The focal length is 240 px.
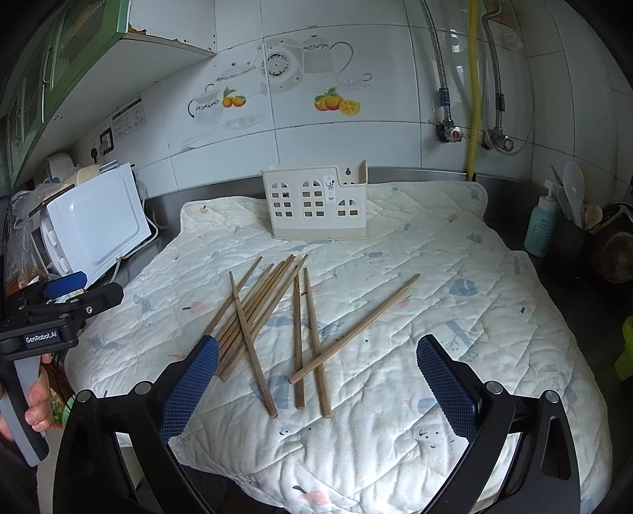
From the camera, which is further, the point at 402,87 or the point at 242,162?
the point at 242,162

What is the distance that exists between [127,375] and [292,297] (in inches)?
9.98

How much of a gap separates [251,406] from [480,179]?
0.606 m

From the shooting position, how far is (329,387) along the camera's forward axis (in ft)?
0.688

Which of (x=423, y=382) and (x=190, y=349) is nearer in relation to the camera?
(x=423, y=382)

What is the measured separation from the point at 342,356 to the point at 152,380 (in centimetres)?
22.4

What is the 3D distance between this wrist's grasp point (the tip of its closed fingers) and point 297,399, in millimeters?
109

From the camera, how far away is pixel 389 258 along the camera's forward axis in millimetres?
385

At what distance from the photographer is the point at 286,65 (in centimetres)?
39.9

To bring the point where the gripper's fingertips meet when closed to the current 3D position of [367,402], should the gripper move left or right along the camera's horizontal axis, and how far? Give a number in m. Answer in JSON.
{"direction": "right", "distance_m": 0.045}

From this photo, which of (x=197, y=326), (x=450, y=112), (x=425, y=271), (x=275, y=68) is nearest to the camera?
(x=197, y=326)

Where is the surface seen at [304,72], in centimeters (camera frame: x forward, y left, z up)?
(40.7, 2.5, 43.2)

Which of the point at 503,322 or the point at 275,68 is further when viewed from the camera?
the point at 275,68

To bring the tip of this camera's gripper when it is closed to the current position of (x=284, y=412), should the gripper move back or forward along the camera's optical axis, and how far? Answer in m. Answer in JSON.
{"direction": "forward", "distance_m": 0.060}

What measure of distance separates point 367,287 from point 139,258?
593 millimetres

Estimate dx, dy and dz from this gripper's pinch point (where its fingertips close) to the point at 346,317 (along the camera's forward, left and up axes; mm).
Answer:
(156, -35, -22)

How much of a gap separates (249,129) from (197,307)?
16.82 inches

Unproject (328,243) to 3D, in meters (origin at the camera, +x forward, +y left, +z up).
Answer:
(0.451, -0.024, 0.048)

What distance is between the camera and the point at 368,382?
20.8cm

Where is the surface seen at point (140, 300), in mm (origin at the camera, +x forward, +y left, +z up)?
(351, 315, -57)

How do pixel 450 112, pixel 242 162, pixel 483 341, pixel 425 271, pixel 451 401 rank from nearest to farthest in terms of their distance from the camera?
pixel 451 401 < pixel 483 341 < pixel 425 271 < pixel 450 112 < pixel 242 162

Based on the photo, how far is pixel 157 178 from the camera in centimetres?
59.8

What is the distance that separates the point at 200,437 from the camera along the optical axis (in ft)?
0.543

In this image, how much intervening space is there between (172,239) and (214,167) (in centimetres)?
23.9

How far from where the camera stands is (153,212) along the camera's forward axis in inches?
25.48

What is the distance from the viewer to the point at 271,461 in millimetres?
150

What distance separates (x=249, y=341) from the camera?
25.7 centimetres
